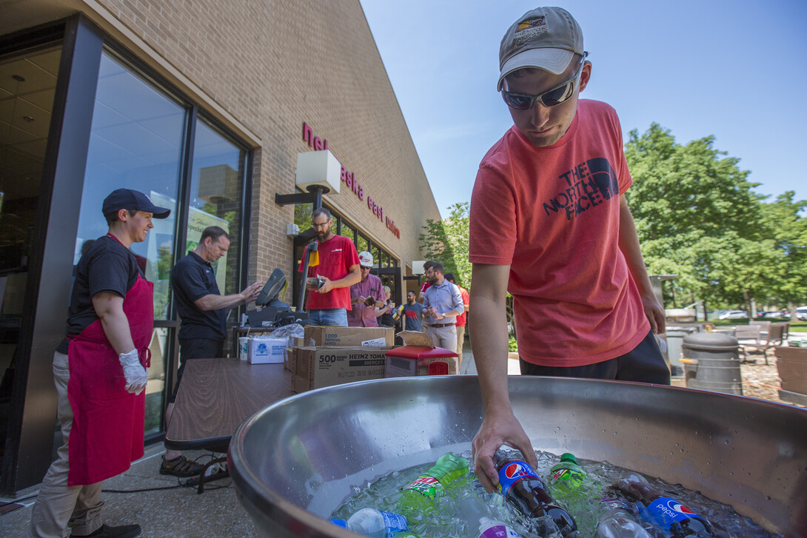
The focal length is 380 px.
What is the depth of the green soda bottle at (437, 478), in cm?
78.0
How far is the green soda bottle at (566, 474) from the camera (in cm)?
76.9
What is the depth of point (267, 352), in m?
2.541
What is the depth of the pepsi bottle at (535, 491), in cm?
65.5
